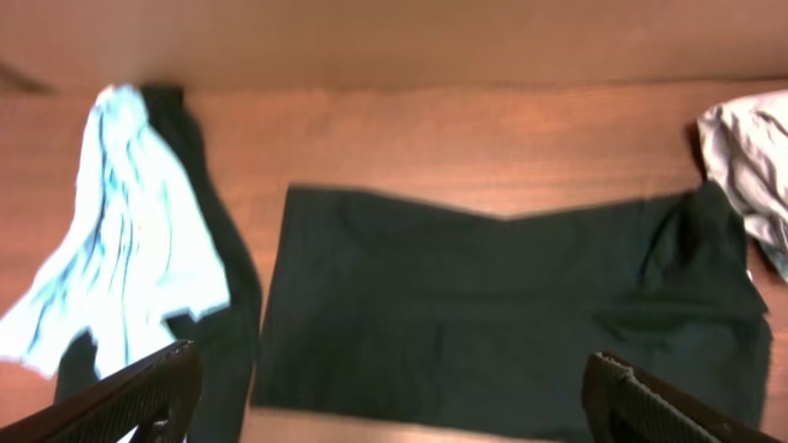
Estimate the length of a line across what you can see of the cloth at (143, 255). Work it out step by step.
Physical size ≈ 21.0 cm
Edge pixels: (71, 224), (227, 291)
Apparent size = √((227 - 71)² + (291 - 224)²) = 170 px
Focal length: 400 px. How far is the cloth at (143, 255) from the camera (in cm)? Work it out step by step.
Distance from the camera = focal length × physical size / apparent size = 400 × 21.0 / 170 = 49.4 cm
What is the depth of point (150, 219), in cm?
50.3
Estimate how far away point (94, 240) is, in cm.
49.4
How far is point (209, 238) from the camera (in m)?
0.51
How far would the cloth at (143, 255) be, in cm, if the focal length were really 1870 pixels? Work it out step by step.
Distance from the camera = focal length × physical size / apparent size = 1870 × 21.0 / 170 = 231.0 cm
